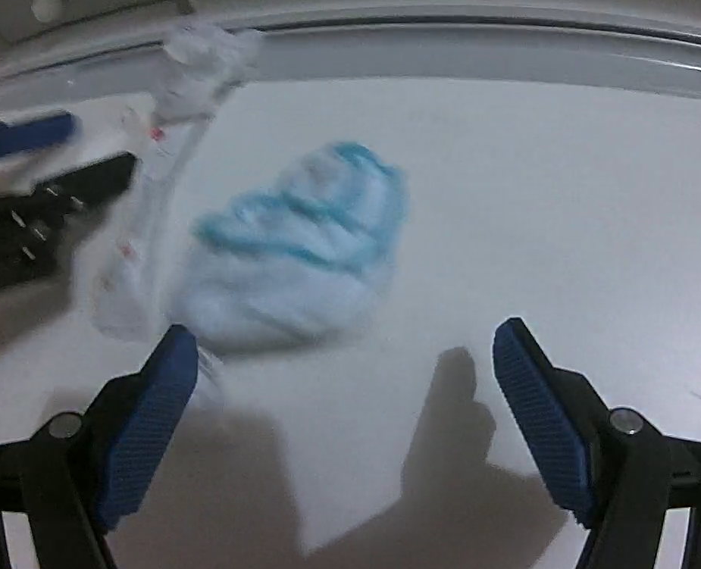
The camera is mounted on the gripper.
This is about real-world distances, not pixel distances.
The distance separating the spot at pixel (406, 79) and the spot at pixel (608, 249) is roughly one hundred nine millimetres.
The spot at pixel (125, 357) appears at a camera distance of one hundred sixty-one millimetres.
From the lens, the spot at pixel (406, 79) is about one hundred eighty-five millimetres away.
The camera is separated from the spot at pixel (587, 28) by one hundred seventy-nine millimetres.
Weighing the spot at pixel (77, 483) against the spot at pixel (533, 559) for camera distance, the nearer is the spot at pixel (77, 483).
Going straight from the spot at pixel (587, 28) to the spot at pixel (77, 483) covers two hundred fifty-two millimetres.
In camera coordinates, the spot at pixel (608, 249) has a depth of one hundred forty millimetres.
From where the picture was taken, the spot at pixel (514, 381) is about one hundred three millimetres away.
